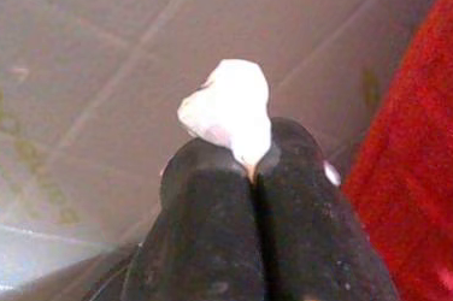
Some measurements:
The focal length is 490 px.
### Does the small white scrap measure wider than 3 cm across?
nope

